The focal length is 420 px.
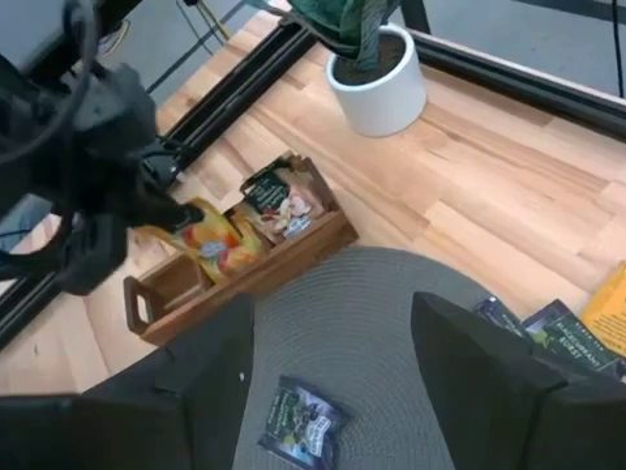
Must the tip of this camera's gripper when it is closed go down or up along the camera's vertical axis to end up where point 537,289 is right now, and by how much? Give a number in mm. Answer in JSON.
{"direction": "down", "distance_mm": 25}

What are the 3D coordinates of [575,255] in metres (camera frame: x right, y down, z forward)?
(0.212, 0.016, 0.346)

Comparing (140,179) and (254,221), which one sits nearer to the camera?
(140,179)

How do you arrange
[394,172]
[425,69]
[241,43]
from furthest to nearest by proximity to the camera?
[241,43], [425,69], [394,172]

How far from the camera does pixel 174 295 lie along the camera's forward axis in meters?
0.485

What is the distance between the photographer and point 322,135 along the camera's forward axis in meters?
0.529

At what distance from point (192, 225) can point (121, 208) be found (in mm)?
107

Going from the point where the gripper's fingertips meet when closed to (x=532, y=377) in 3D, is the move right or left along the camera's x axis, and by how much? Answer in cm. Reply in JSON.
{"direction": "right", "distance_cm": 2.7}

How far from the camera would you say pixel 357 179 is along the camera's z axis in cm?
47.4

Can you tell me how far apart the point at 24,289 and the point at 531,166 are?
683 mm

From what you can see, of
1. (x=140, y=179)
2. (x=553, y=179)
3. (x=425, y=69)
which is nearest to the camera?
(x=140, y=179)

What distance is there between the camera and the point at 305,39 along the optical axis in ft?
2.032

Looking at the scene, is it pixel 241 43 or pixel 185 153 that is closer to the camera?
pixel 185 153

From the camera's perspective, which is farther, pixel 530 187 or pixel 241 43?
pixel 241 43

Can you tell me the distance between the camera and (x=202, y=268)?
1.438ft

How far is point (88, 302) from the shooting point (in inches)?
22.06

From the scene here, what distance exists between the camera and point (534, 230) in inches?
14.52

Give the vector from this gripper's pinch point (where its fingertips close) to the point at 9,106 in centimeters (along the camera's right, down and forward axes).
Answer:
(-18.3, -9.4, 12.8)

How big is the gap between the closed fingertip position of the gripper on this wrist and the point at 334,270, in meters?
0.317

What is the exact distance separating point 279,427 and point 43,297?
0.427m

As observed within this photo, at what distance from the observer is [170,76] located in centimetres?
246.5

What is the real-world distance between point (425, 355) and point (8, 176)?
0.220 metres

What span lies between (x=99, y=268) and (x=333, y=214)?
0.678 ft

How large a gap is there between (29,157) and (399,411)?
315 millimetres

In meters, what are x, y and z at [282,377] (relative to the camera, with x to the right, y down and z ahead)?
(-0.029, 0.133, 0.392)

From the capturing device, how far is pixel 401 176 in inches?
17.81

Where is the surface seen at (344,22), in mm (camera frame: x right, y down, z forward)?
(29, -192, 382)
